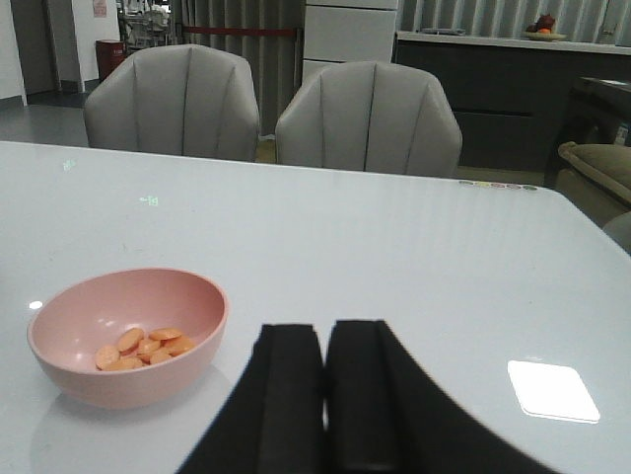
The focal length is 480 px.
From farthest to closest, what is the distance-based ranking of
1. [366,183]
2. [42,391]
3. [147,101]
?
[147,101]
[366,183]
[42,391]

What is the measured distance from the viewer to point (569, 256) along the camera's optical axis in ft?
2.125

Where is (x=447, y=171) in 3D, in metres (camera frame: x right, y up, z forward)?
(0.341, 0.137, 1.230)

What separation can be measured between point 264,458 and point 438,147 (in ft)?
4.068

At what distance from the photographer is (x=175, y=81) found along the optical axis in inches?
55.77

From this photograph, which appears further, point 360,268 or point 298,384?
point 360,268

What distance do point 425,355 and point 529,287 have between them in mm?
202

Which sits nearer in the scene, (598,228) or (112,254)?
(112,254)

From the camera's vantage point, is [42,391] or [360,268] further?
[360,268]

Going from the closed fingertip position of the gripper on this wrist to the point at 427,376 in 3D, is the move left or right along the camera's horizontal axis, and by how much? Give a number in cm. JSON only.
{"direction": "right", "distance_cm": 1.8}

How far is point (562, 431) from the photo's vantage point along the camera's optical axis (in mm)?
358

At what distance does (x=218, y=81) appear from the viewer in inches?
54.32

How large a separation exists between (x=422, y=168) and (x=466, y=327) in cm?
85.9

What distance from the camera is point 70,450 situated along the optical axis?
1.027 ft

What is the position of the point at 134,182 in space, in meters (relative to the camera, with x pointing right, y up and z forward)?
(-0.291, 0.071, 0.800)

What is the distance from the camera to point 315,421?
0.079 metres

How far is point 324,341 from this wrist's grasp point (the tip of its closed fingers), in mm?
324

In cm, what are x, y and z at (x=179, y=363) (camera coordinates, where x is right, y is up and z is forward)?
(-8.6, -9.0, 31.9)

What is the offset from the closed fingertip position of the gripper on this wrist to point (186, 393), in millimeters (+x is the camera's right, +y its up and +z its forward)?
(-97, -93, 249)

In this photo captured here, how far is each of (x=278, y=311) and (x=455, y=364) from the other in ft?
0.553

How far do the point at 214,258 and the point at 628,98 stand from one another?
5.699 ft

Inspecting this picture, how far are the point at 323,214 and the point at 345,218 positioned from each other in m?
0.033

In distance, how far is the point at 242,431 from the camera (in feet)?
0.247

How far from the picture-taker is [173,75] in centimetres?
141.5

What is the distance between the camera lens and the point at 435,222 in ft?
2.369

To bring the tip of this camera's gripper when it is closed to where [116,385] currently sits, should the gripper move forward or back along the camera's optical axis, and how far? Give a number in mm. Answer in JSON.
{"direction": "forward", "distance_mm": 192}

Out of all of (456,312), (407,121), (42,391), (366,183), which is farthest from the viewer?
(407,121)
